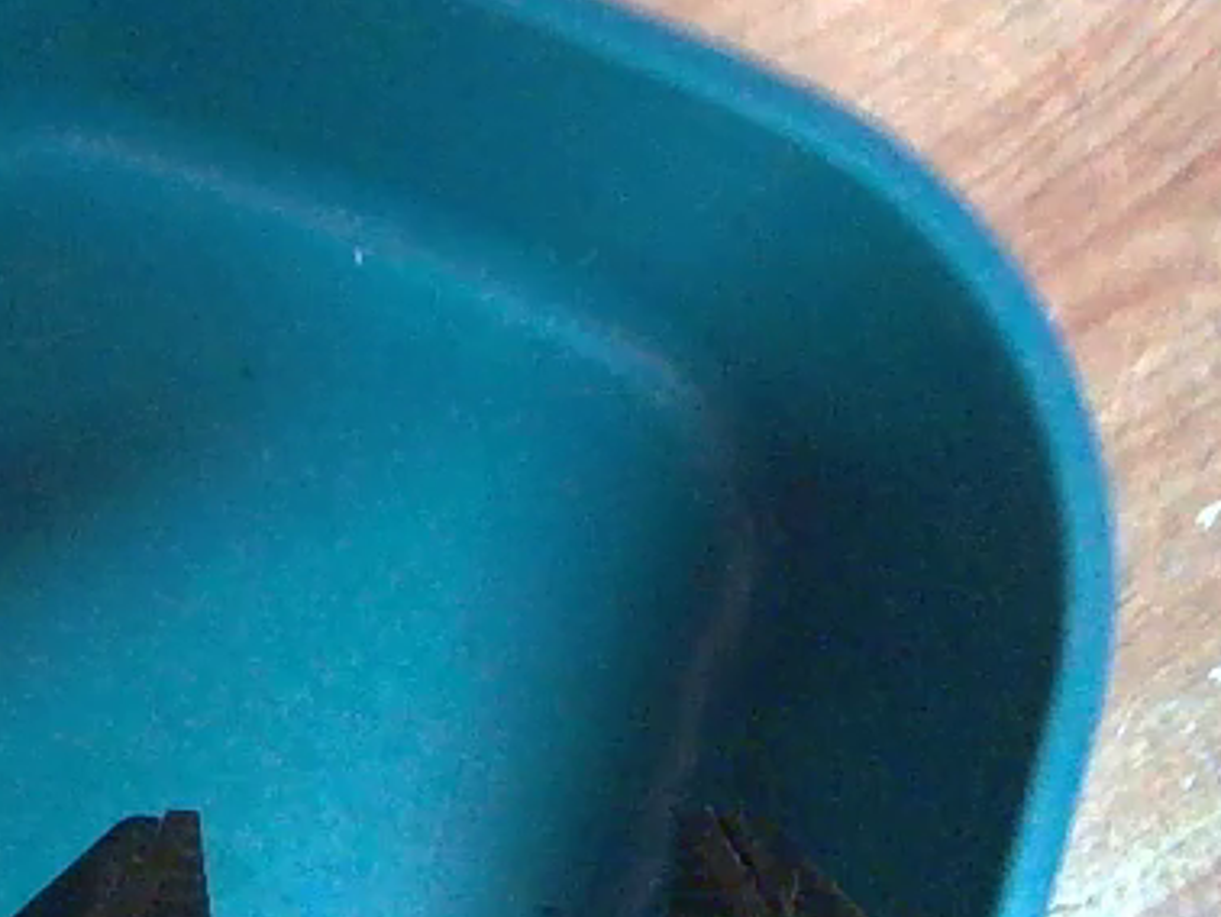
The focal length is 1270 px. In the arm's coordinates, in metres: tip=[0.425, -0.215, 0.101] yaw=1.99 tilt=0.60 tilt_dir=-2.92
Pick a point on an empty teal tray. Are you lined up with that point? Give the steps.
Empty teal tray: pixel (340, 508)
Spot straight below the gripper: (365, 752)
Offset right in the image ≈ -0.004 m
Offset up in the image ≈ 0.032 m
Image right, in the arm's axes = (cos(yaw), sin(yaw)) = (cos(1.99), sin(1.99)) = (-0.407, 0.913)
Image up, in the arm's axes = (-sin(yaw), cos(yaw)) = (-0.913, -0.407)
Move = offset right × image right + offset up × image up = -0.004 × (-0.407, 0.913) + 0.032 × (-0.913, -0.407) = (-0.028, -0.017) m
New position = tip + move = (0.425, -0.215) + (-0.028, -0.017) = (0.397, -0.232) m
Distance to move = √((-0.028)² + (-0.017)²) = 0.033 m
Lined up (within 0.02 m)? 0.033 ≥ 0.02, so no
